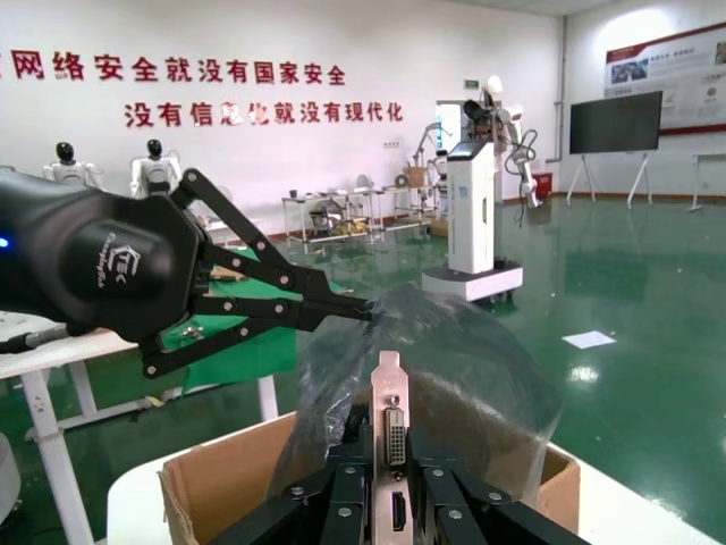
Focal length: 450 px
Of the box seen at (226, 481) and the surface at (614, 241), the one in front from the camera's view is the box seen at (226, 481).
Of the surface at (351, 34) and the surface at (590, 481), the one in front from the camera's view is the surface at (590, 481).
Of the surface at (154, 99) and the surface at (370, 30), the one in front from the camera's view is the surface at (154, 99).
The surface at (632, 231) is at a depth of 5.45 m.
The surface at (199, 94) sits 5.87 m from the camera.
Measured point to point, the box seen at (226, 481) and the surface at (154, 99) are 6.27 m apart.
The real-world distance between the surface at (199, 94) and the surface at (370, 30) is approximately 2.76 m.
